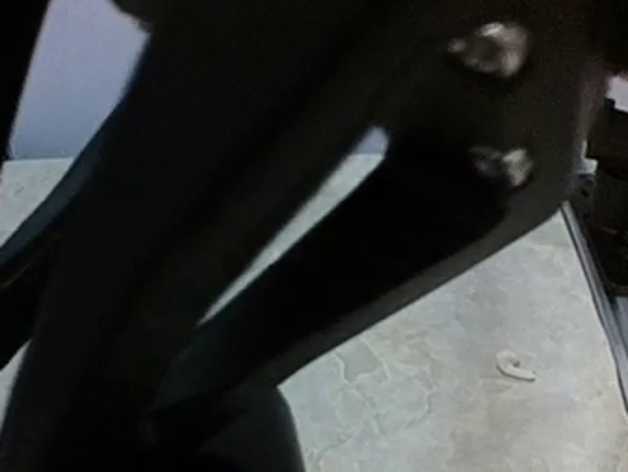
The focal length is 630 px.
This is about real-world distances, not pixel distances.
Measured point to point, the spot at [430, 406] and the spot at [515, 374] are 7.0 cm apart.
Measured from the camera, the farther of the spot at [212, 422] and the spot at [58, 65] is the spot at [58, 65].
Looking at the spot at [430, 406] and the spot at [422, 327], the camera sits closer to the spot at [430, 406].
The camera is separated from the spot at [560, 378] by 41.9 cm.
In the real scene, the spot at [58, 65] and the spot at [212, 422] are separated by 80.8 cm, point to point.
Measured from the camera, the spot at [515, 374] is 42.5 cm away.
